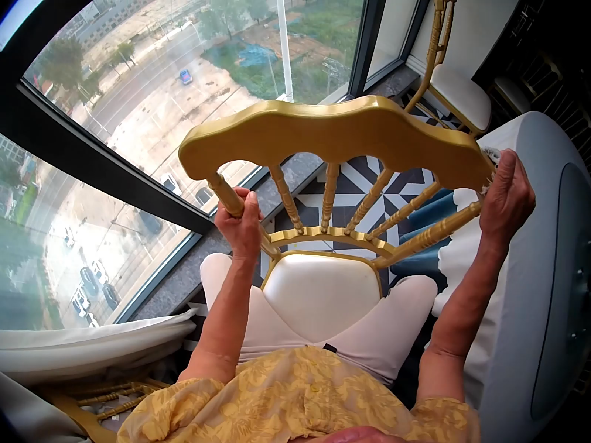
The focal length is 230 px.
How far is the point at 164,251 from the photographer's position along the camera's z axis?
3.013 ft

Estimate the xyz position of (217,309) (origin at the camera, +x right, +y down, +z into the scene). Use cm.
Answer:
(-13.5, 15.6, 35.9)

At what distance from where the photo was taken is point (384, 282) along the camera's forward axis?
100.6 centimetres

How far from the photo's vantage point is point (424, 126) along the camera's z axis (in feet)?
0.646

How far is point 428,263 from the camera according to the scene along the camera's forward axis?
652mm

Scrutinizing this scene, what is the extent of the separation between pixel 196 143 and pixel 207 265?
1.685ft

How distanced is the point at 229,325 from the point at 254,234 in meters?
0.167

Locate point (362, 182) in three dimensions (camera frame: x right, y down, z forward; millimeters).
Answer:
(347, -200, 1133)

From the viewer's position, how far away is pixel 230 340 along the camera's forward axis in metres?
0.349

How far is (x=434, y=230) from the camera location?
1.182ft

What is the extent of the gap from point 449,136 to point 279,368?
0.383 meters

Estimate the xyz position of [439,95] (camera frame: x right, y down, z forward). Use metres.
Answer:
(0.680, -0.588, 0.781)

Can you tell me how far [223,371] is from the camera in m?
0.302

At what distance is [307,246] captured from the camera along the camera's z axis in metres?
1.114

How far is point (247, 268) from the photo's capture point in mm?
377

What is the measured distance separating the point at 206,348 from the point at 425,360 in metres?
0.388

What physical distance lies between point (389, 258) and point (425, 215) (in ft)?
1.550
